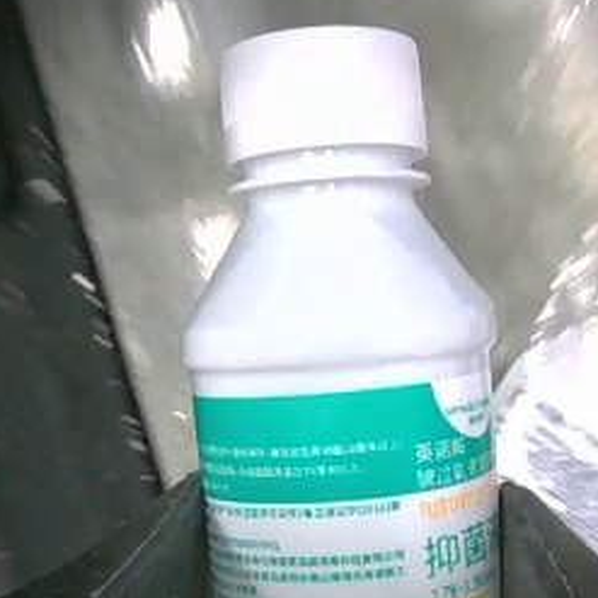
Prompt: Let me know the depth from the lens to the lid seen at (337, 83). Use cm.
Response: About 11.6 centimetres.

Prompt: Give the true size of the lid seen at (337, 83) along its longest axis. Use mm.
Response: 25 millimetres end to end.

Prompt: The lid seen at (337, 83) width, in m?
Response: About 0.015 metres, judging by the image.

